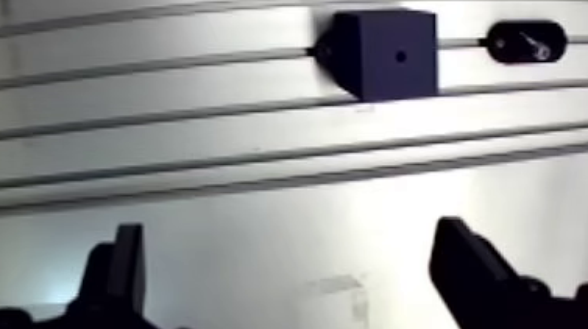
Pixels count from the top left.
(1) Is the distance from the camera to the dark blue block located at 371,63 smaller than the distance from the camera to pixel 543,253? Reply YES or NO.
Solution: YES
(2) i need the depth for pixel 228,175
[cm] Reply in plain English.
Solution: Looking through the camera, pixel 228,175 is about 58.7cm away.
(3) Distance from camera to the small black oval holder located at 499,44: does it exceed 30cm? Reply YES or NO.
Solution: YES
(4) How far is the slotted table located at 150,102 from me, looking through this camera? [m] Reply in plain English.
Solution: The camera is separated from the slotted table located at 150,102 by 0.549m.
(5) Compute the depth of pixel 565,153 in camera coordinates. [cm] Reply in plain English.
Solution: In camera coordinates, pixel 565,153 has a depth of 65.9cm.
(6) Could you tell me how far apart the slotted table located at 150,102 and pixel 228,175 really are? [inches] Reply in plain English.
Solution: distance from the slotted table located at 150,102 to pixel 228,175 is roughly 4.2in
